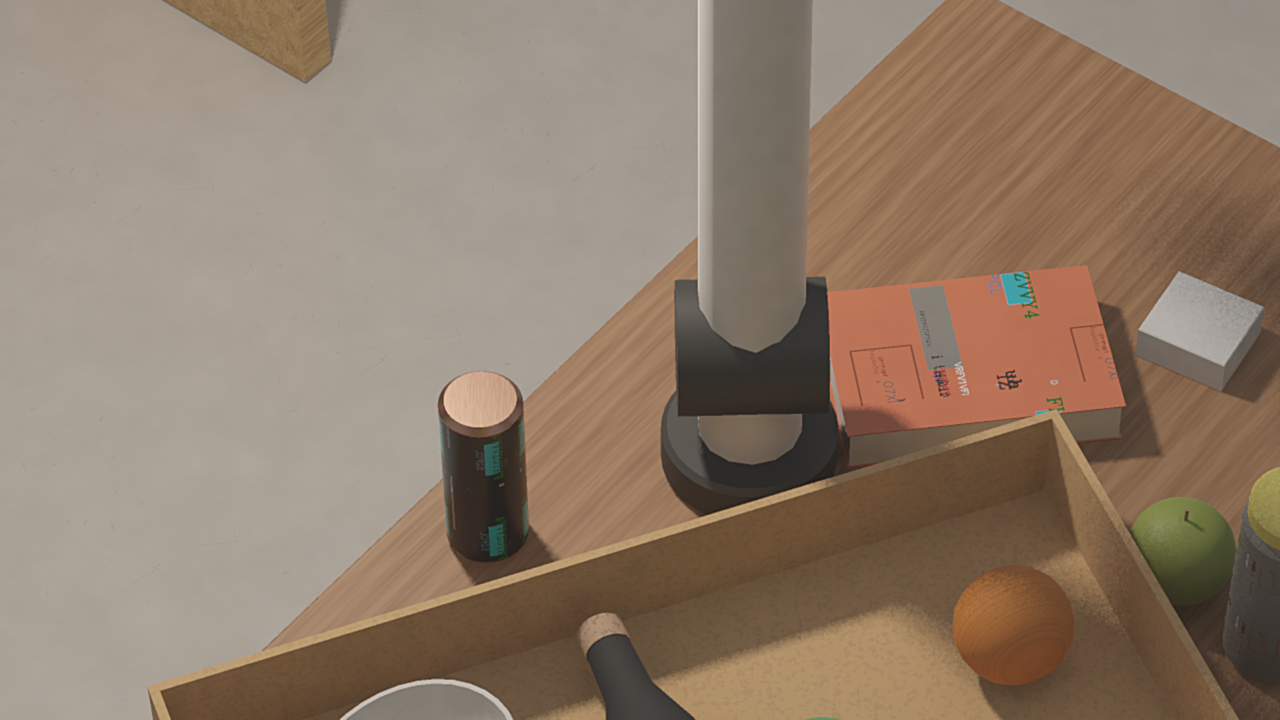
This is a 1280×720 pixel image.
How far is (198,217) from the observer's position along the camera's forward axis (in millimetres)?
3718

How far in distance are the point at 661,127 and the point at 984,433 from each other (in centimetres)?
122.3

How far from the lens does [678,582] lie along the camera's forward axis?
2.596 metres

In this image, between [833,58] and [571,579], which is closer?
[571,579]

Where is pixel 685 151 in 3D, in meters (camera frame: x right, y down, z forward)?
(0.041, -0.190, 3.767)

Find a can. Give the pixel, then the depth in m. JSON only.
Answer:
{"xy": [484, 466], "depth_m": 2.560}

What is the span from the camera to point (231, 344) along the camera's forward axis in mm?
3619

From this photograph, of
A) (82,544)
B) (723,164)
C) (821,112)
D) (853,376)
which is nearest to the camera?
(723,164)

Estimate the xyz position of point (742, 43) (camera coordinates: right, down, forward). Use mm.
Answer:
(60, -184, 2398)

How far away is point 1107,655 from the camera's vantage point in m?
2.583

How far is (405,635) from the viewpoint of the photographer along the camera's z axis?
8.306 feet

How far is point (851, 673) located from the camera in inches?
101.39

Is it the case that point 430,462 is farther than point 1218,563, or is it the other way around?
point 430,462

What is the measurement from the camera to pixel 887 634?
102.16 inches

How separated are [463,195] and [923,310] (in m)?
1.066

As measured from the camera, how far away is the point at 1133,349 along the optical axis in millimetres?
2752

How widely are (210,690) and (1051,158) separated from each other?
74.0 cm

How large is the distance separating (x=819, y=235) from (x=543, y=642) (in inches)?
15.55
